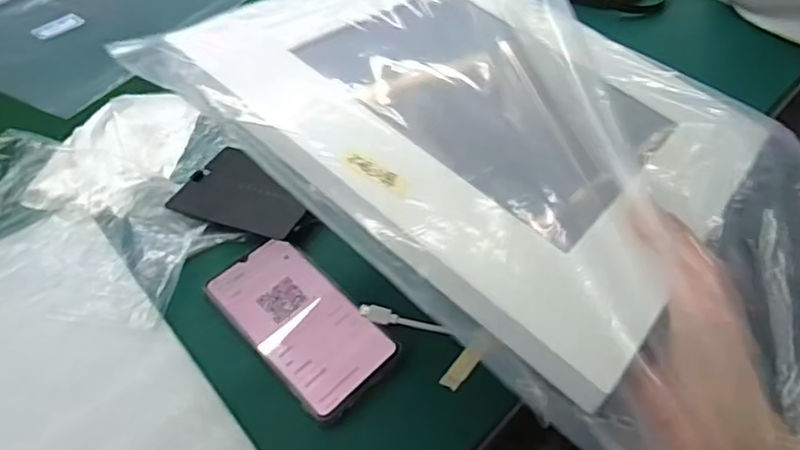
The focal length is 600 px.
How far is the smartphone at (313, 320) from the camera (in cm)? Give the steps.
Edges: (236, 262), (361, 393)
Physical size across the line of sight ≈ 13.0 cm
Size in the image = √((361 - 236)² + (393 - 262)²) = 181 px
Depth = focal length · physical size / size in the image = 600 · 13.0 / 181 = 43.1 cm
